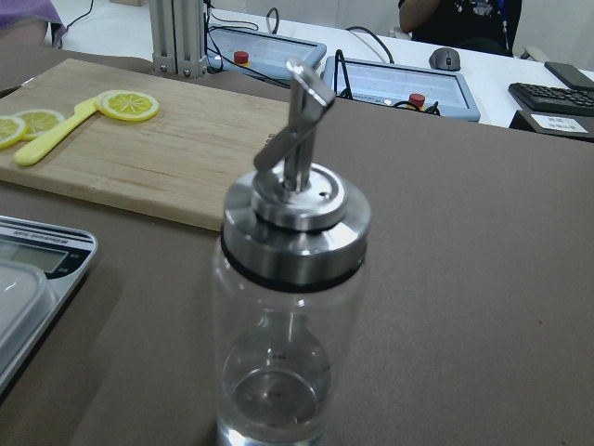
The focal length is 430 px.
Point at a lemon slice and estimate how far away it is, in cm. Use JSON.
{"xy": [121, 104], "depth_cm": 47.0}
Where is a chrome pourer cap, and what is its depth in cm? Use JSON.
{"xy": [295, 223], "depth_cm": 13.2}
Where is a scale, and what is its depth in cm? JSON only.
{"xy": [44, 257], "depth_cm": 30.1}
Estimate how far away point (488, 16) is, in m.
1.550
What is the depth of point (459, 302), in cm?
34.2
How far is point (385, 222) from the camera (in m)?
0.408
